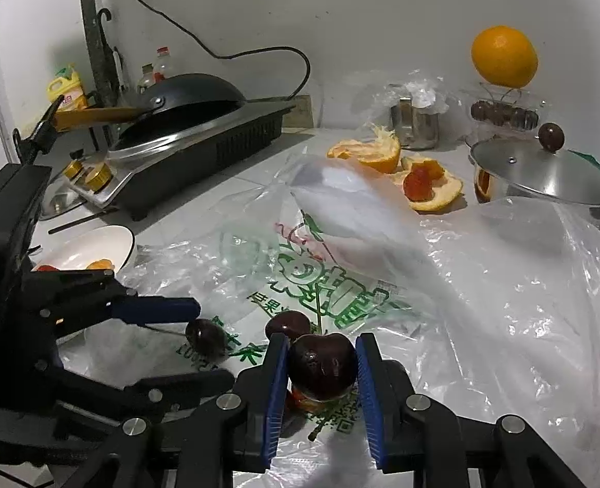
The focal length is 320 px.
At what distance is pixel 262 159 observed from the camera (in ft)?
1.746

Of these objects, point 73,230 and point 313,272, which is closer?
point 313,272

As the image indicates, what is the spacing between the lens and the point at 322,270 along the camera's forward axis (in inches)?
10.05

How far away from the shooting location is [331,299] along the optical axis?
0.766 ft

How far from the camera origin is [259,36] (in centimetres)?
61.8

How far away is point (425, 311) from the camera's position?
18.2 cm

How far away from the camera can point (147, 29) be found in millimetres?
771

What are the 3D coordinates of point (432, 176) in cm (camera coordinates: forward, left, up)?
(32.3, -14.4, 7.6)

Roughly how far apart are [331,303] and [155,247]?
9.04 inches

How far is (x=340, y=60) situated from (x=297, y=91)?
108mm

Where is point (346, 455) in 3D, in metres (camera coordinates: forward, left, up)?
(0.137, -0.023, -0.110)

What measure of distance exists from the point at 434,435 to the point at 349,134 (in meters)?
0.606

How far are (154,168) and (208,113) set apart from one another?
215mm

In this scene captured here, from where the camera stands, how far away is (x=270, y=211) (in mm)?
232

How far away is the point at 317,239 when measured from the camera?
0.211 metres

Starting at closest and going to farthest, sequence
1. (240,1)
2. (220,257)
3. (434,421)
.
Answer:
(434,421), (220,257), (240,1)

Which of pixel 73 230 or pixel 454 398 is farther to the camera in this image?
pixel 73 230

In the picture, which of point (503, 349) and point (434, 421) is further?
point (503, 349)

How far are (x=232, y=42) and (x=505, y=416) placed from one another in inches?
33.29

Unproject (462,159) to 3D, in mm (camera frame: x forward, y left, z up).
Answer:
(435, -250, 134)

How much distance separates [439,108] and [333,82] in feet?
0.863

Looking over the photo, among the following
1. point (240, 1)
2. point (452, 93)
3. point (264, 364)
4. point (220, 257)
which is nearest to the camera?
point (264, 364)

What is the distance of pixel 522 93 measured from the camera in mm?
313
